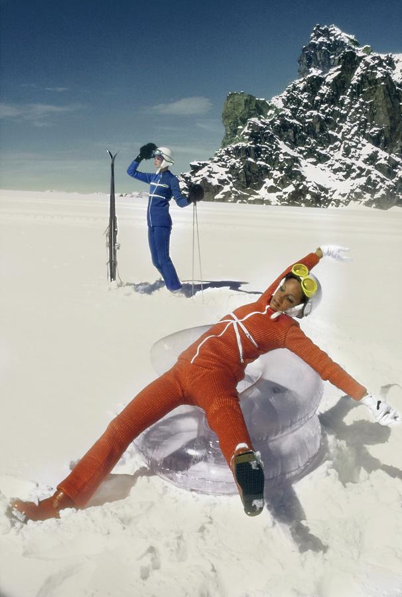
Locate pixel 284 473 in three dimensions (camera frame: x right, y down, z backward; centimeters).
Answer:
(48, 100, -264)

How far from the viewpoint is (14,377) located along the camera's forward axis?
156 inches

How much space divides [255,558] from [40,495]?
1111 millimetres

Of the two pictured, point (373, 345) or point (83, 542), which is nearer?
point (83, 542)

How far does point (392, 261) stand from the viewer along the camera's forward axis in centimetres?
1003

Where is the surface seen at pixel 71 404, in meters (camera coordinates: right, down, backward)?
(-0.99, 0.81, -3.57)

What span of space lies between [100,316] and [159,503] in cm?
332

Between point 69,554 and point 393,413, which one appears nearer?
point 69,554

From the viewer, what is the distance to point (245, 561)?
2.10 m

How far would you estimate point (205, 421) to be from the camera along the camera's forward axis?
2.79 meters

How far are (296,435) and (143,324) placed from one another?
9.23 feet

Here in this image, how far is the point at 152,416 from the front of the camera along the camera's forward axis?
8.61ft

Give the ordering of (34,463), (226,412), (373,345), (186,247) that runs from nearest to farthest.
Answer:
(226,412) → (34,463) → (373,345) → (186,247)

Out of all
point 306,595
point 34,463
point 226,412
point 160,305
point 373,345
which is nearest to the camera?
point 306,595

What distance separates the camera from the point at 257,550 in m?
2.17

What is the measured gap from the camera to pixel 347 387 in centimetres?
265

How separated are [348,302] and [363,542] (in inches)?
183

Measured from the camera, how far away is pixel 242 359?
9.44 ft

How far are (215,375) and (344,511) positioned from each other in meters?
0.98

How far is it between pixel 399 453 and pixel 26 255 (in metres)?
8.27

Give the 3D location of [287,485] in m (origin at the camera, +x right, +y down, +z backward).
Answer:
(0.49, 1.07, -2.65)

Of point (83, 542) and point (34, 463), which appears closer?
point (83, 542)

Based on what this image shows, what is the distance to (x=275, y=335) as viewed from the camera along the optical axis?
115 inches
